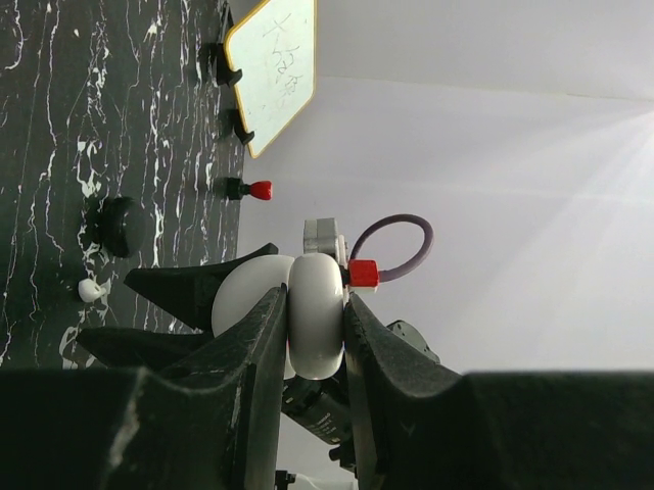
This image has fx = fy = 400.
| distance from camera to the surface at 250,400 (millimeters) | 72 |
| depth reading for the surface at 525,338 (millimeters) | 812 |
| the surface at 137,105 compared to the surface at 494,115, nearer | surface at 137,105 |
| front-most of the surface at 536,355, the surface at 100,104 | surface at 100,104 |
